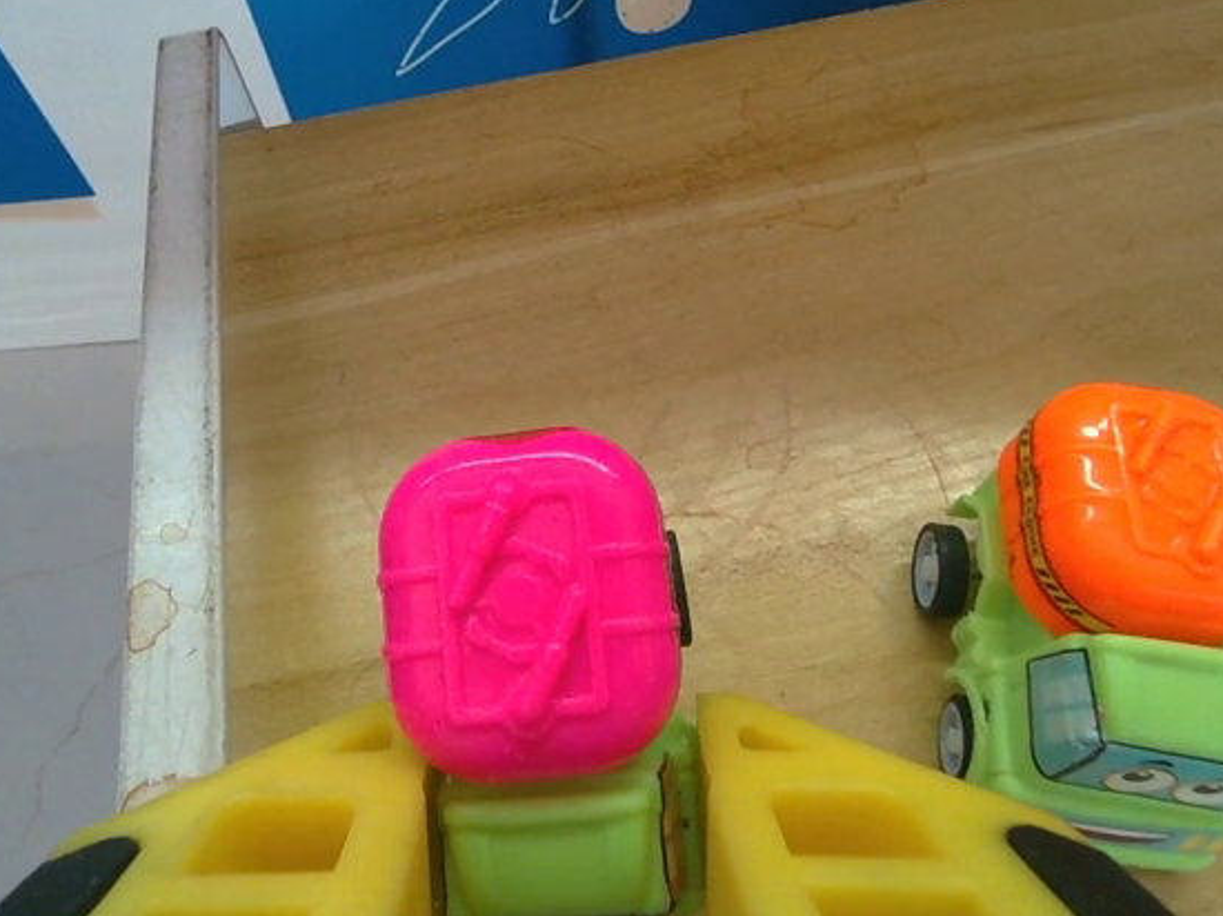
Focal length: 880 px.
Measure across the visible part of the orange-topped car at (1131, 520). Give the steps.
True size ≈ 2.8 cm
Edges: (1131, 385), (1131, 634)
Size in pixels = 634 - 385 = 249 px
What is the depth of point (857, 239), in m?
0.162
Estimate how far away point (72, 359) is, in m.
0.590
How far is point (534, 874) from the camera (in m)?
0.075
